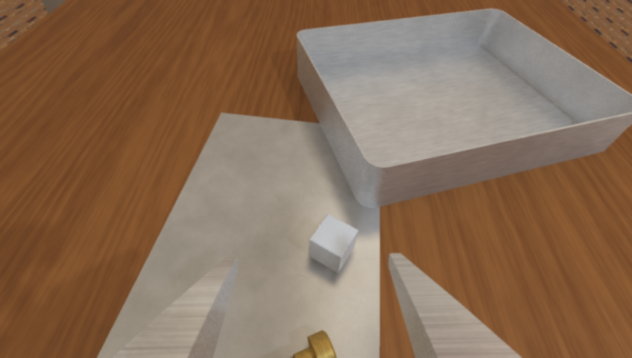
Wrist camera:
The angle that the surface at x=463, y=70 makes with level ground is 0°.
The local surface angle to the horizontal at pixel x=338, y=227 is 0°.
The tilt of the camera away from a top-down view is 40°.
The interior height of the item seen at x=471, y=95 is 7 cm.
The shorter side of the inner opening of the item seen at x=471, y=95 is 29 cm.
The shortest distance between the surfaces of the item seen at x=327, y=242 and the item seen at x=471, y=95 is 5 cm.
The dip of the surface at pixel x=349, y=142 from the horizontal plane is 90°.
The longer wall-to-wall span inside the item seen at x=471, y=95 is 37 cm.
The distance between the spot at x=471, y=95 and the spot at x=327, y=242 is 37 cm.
